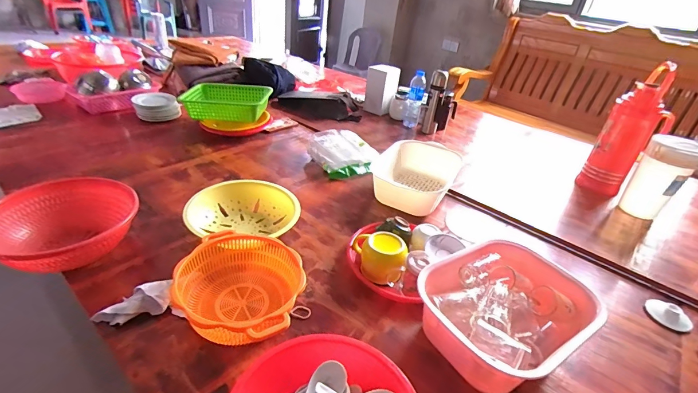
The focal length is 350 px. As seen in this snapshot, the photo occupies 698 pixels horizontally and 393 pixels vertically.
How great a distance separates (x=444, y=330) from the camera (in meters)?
0.57

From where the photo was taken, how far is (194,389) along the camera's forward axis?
0.53m

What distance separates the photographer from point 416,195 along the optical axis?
3.130ft

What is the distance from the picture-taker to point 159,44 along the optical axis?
2323mm

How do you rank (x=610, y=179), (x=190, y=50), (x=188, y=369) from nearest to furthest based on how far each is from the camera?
(x=188, y=369) → (x=610, y=179) → (x=190, y=50)

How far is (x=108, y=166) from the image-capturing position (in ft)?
3.47

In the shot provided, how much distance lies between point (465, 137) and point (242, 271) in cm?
110.7

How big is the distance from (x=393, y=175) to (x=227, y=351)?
0.74m

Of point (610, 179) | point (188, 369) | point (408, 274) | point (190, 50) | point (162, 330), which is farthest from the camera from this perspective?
point (190, 50)

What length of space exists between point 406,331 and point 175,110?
1.26 m

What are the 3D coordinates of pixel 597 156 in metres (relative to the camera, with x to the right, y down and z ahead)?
(0.819, -0.131, 1.160)

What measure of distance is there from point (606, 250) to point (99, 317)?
114.1cm

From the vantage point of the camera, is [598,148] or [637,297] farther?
[598,148]

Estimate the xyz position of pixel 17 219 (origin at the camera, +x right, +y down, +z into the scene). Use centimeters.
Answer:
(-69.6, 4.8, 73.8)

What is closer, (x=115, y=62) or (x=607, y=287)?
(x=607, y=287)

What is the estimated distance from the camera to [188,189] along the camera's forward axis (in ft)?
3.29

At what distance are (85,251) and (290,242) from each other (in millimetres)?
392

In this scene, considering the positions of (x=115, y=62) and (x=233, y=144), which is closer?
(x=233, y=144)

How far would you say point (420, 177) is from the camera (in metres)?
1.16

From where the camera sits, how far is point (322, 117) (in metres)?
1.54

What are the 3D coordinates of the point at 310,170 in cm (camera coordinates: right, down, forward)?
(-12.8, -8.6, 116.1)

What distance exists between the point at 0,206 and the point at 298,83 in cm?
145.4

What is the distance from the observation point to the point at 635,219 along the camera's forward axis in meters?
1.04
